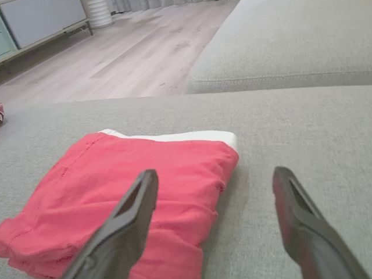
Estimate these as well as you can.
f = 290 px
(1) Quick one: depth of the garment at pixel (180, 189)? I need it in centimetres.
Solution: Around 20.9 centimetres.
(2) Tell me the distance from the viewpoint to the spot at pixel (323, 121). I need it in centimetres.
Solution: Close to 30.8 centimetres.
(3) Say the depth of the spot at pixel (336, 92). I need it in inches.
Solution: It's roughly 14.8 inches from the lens.
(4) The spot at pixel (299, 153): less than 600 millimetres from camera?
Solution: Yep
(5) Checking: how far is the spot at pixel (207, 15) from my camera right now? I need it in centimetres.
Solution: 285.4 centimetres from the camera.
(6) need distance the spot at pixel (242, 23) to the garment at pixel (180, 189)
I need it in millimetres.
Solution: I get 743 millimetres.
